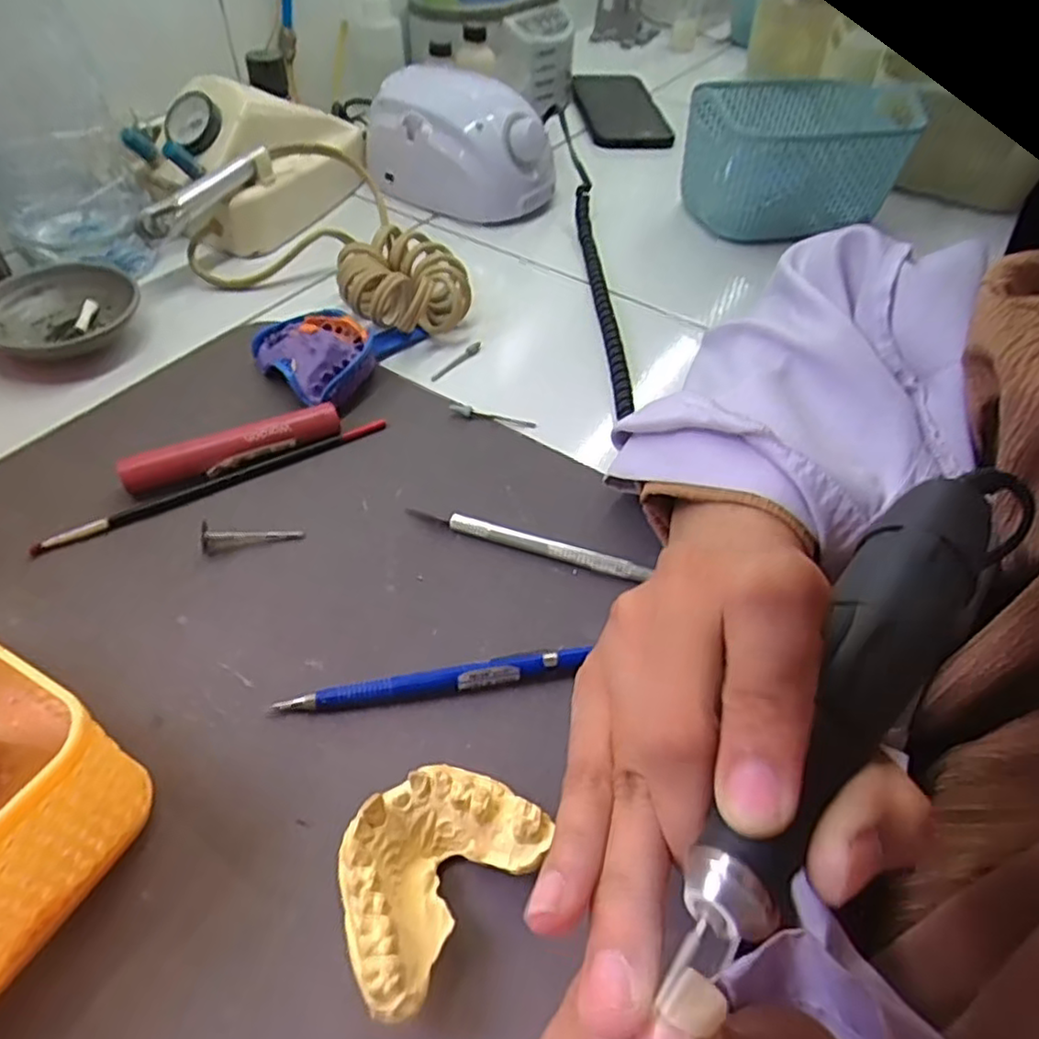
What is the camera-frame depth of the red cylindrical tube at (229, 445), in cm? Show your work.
Edges: (120, 480), (338, 416)
True span across the view ≈ 11.6 cm
Apparent span = sqrt((338 - 120)^2 + (480 - 416)^2) = 227 px
Focal length ≈ 670 px
Depth = focal length * true span / apparent span = 670 * 11.6 / 227 = 34.2 cm
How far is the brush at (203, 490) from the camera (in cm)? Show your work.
Edges: (29, 551), (381, 419)
True span across the view ≈ 18.7 cm
Apparent span = sqrt((381 - 29)^2 + (551 - 419)^2) = 376 px
Depth = focal length * true span / apparent span = 670 * 18.7 / 376 = 33.3 cm
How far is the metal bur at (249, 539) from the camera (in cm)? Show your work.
Edges: (201, 528), (303, 538)
True span across the view ≈ 4.8 cm
Apparent span = sqrt((303 - 201)^2 + (538 - 528)^2) = 102 px
Depth = focal length * true span / apparent span = 670 * 4.8 / 102 = 31.5 cm
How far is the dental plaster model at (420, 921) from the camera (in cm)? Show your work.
Edges: (543, 809), (370, 1015)
True span across the view ≈ 8.7 cm
Apparent span = sqrt((543 - 370)^2 + (1015 - 809)^2) = 269 px
Depth = focal length * true span / apparent span = 670 * 8.7 / 269 = 21.7 cm
